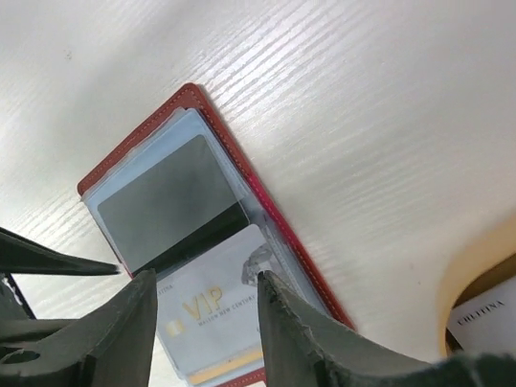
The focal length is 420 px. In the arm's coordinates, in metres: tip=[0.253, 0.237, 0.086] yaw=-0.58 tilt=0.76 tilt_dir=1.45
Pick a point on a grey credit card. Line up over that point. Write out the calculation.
Grey credit card: pixel (171, 215)
Where the gripper would land: (256, 239)
Offset right in the image ≈ -0.050 m
Offset up in the image ≈ 0.008 m
Image right, in the arm's axes = (cos(yaw), sin(yaw)) = (cos(-0.58), sin(-0.58)) = (0.836, -0.548)
Image up, in the arm's axes = (-sin(yaw), cos(yaw)) = (0.548, 0.836)
Move = offset right × image right + offset up × image up = -0.050 × (0.836, -0.548) + 0.008 × (0.548, 0.836) = (-0.037, 0.034) m
New position = tip + move = (0.253, 0.237) + (-0.037, 0.034) = (0.216, 0.271) m
Length of the move = √((-0.037)² + 0.034²) = 0.050 m
Lined up to begin with (within 0.02 m)? 0.050 ≥ 0.02, so no
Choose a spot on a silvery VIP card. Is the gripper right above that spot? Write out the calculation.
Silvery VIP card: pixel (208, 330)
Where the gripper would land: (256, 239)
Offset right in the image ≈ -0.025 m
Offset up in the image ≈ -0.053 m
Image right, in the arm's axes = (cos(yaw), sin(yaw)) = (cos(-0.58), sin(-0.58)) = (0.836, -0.548)
Image up, in the arm's axes = (-sin(yaw), cos(yaw)) = (0.548, 0.836)
Move = offset right × image right + offset up × image up = -0.025 × (0.836, -0.548) + (-0.053) × (0.548, 0.836) = (-0.050, -0.031) m
New position = tip + move = (0.253, 0.237) + (-0.050, -0.031) = (0.203, 0.206) m
Length of the move = √((-0.050)² + (-0.031)²) = 0.059 m
Lined up (within 0.02 m)? 0.059 ≥ 0.02, so no
